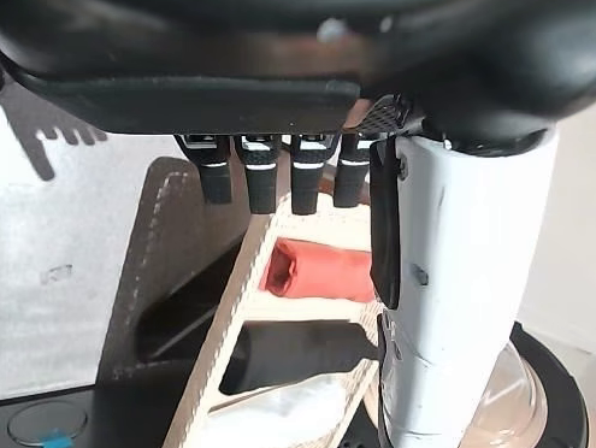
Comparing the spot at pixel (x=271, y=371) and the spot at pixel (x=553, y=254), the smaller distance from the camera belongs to the spot at pixel (x=271, y=371).
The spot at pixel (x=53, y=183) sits 0.582 m from the camera.
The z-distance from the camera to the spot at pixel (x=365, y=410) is 0.698 m.
